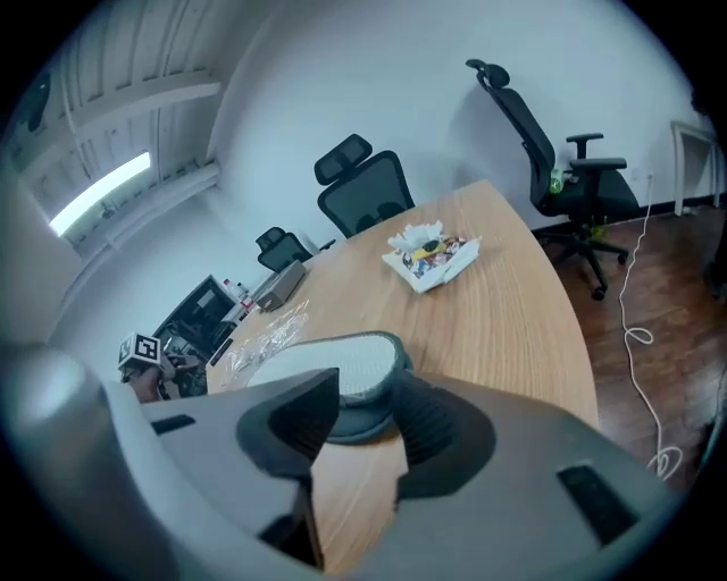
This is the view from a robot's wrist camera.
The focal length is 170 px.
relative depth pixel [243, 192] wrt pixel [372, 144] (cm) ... 70.9
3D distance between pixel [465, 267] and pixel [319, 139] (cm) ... 161.3
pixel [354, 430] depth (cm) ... 12.1
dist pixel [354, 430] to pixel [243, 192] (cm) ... 264.8
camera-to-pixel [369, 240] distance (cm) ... 57.0
